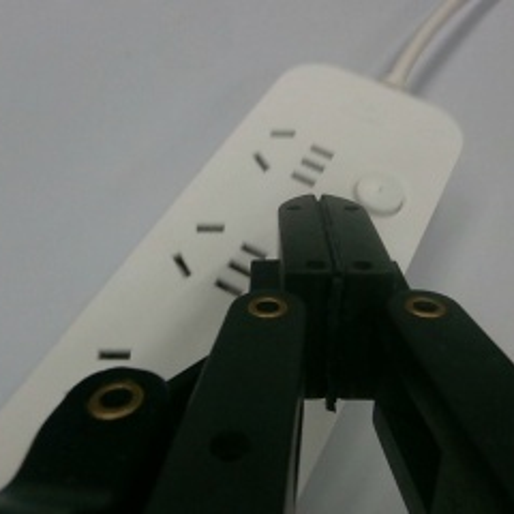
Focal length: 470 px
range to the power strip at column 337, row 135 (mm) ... 152
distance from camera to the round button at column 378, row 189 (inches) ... 5.5
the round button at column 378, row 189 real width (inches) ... 0.6
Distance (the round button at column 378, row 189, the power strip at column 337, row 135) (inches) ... 1.0
